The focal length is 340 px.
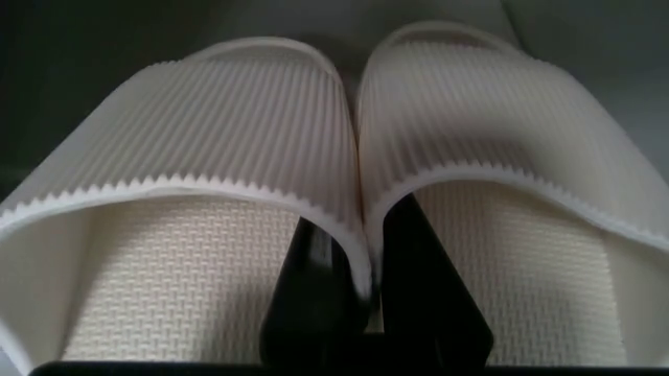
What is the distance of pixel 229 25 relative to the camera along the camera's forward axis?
0.253 metres

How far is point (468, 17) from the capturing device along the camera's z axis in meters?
0.291

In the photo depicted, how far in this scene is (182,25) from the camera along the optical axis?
24.9 cm

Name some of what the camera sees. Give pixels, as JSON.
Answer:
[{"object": "white slippers", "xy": [241, 136]}]

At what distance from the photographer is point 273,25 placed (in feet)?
0.842
